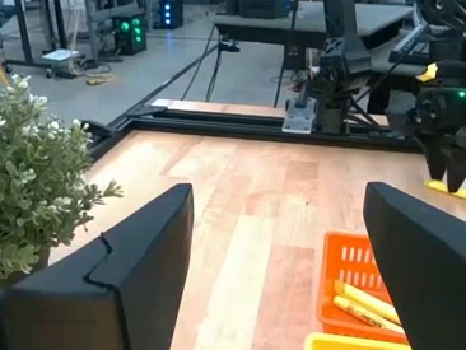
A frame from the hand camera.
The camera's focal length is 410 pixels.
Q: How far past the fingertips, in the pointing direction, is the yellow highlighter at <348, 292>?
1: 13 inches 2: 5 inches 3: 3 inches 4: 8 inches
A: 4
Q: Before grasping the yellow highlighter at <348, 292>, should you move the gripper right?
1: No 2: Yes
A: 2
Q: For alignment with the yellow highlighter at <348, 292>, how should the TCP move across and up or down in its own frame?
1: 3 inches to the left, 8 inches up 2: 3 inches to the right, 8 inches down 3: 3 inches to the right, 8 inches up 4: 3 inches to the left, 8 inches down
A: 2
